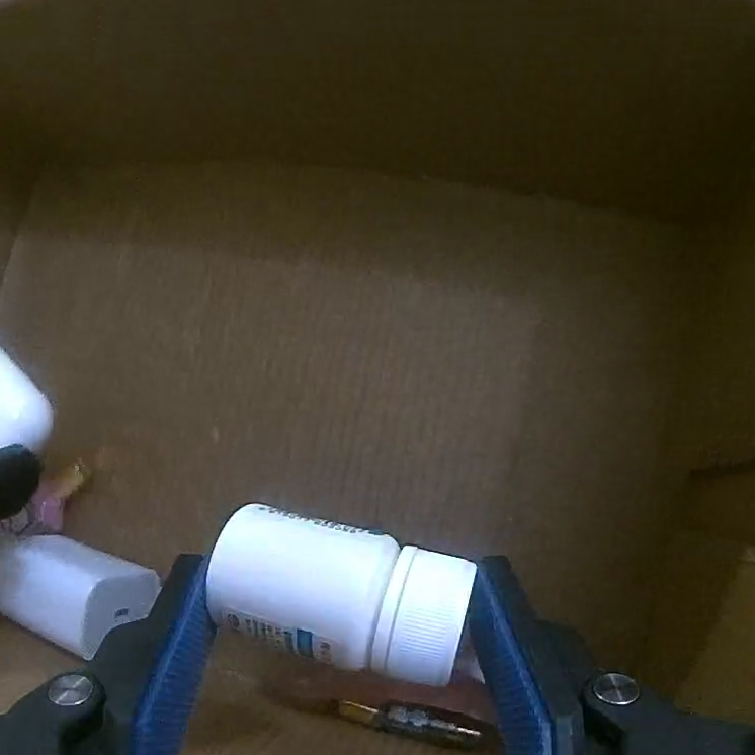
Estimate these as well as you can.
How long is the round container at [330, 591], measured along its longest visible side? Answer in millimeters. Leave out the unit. 47
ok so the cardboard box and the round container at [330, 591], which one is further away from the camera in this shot cardboard box
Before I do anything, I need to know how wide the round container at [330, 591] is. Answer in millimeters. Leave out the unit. 25
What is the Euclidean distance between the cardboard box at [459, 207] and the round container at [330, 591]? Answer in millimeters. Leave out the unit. 137
